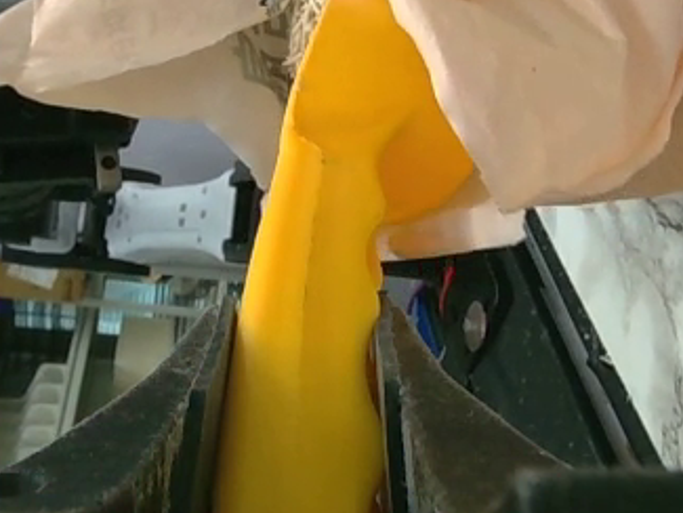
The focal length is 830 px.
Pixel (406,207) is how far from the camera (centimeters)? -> 19 centimeters.
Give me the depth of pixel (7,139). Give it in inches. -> 12 inches.
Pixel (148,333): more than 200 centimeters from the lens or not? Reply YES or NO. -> YES.
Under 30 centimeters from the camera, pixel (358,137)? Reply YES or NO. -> YES.
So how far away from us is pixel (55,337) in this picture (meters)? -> 2.87 meters.
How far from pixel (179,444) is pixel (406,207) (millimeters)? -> 113 millimeters.
